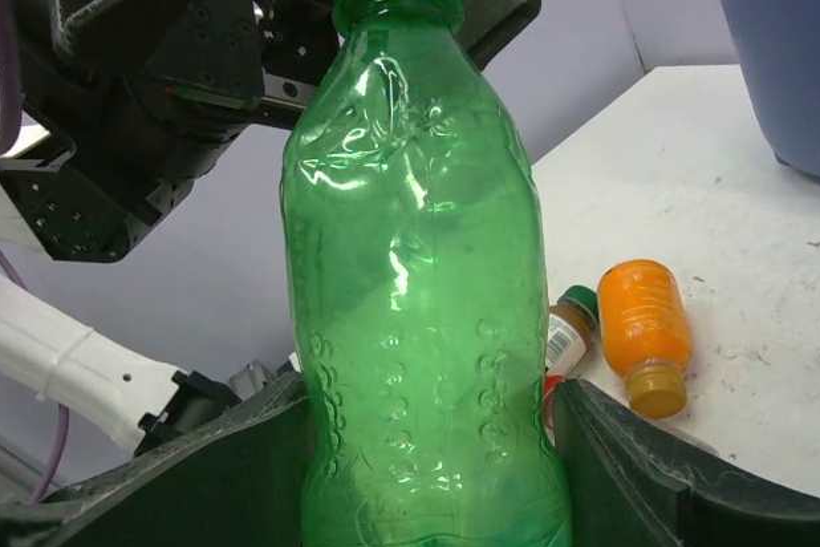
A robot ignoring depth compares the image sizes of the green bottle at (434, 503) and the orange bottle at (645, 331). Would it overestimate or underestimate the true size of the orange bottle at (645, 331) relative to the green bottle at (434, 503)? underestimate
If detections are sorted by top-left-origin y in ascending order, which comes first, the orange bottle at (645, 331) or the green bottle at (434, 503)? the orange bottle
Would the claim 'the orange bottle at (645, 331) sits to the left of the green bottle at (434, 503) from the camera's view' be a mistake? yes
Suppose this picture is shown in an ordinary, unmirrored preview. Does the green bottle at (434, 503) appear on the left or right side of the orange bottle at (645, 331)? left
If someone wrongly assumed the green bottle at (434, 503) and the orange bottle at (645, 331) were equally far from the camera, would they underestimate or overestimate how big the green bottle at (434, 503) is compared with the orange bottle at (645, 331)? overestimate
